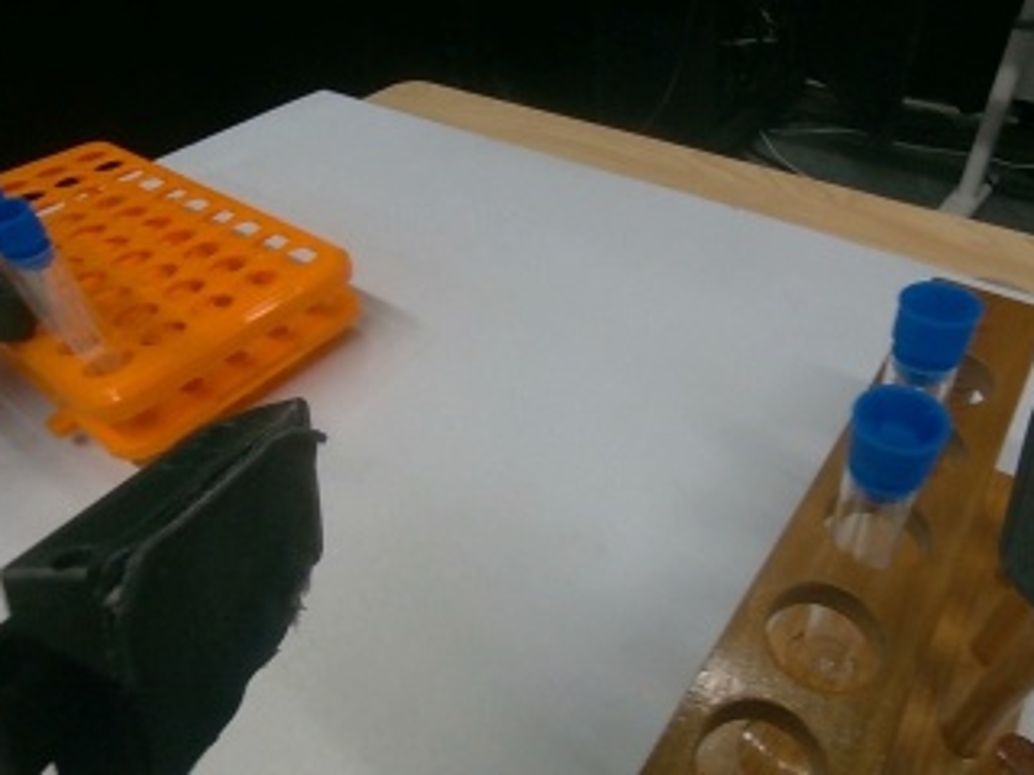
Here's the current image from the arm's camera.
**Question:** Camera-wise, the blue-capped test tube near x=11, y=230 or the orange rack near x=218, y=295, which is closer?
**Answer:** The blue-capped test tube.

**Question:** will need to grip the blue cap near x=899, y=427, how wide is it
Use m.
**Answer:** 0.014m.

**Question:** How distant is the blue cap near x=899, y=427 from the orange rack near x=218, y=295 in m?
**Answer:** 0.281m.

